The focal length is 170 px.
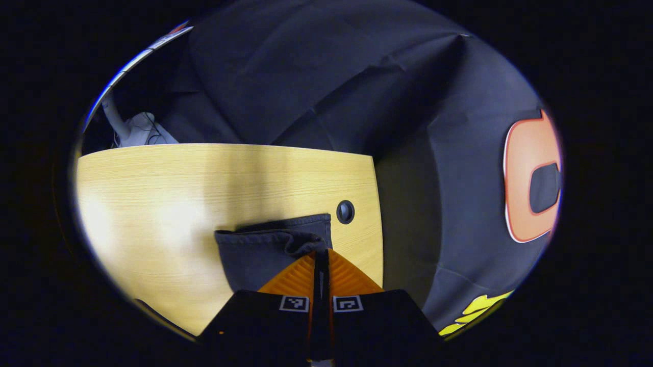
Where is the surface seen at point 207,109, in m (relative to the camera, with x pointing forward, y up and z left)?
(0.511, 0.399, 0.533)

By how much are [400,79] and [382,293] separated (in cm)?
46.8

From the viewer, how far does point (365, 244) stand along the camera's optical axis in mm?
391

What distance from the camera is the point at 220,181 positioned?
19.9cm

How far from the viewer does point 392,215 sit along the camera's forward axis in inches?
15.98

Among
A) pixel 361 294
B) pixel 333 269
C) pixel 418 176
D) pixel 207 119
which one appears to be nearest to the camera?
pixel 361 294

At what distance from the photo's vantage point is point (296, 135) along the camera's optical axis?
0.607 m

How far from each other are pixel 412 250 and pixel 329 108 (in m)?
0.526

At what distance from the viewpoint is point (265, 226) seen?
23.4 centimetres

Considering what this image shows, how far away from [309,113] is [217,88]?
1.258 ft

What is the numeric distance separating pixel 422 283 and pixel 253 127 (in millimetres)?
826

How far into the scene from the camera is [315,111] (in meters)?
0.488

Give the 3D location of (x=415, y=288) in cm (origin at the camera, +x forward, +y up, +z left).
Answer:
(30.4, -30.8, -24.0)

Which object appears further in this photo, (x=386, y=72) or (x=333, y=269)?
(x=386, y=72)

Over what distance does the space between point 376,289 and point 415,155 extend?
338mm

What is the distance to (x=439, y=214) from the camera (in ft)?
0.943

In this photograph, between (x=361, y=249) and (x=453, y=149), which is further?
(x=361, y=249)

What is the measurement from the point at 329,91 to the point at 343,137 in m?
0.182

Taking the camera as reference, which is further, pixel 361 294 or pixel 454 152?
pixel 454 152

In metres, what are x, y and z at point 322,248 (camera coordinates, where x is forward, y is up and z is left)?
(0.142, -0.065, 0.003)

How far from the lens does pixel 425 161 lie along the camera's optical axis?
30.7cm

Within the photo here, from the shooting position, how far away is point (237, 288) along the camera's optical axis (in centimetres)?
17.4

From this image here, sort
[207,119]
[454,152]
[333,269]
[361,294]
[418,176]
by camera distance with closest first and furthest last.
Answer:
[361,294], [333,269], [454,152], [418,176], [207,119]
